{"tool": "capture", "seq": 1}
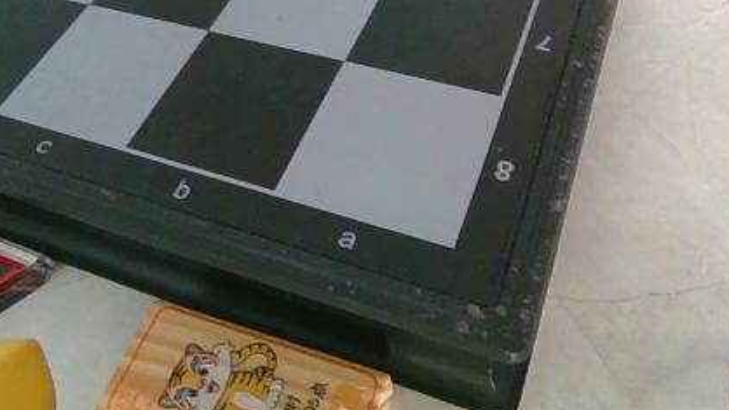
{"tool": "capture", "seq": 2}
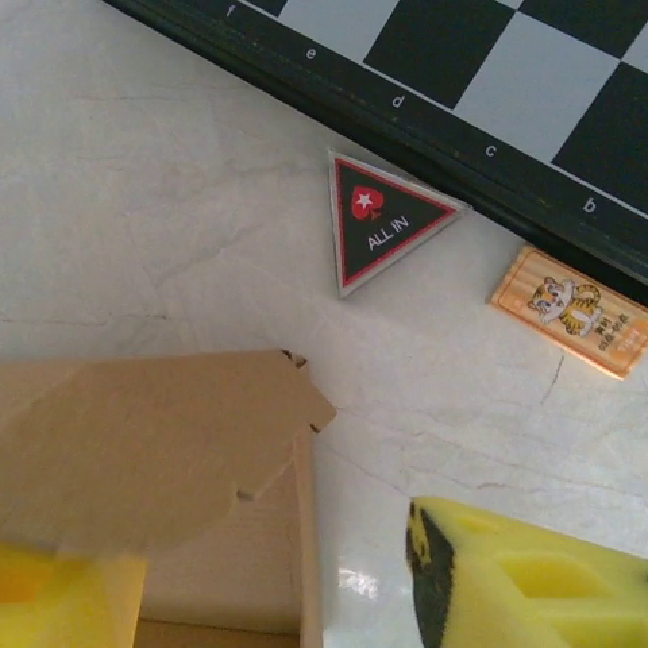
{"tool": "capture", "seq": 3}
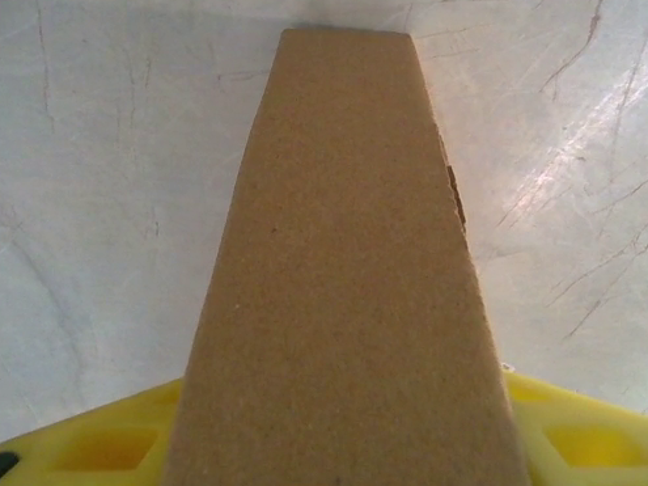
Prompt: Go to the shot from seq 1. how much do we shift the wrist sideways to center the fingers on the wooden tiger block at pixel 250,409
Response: Left: 29 millimetres

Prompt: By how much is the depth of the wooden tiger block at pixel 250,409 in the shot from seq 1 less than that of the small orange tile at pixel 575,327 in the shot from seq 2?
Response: 67 millimetres

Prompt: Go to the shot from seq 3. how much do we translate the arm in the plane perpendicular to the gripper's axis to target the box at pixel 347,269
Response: Left: 0 millimetres, up: 30 millimetres

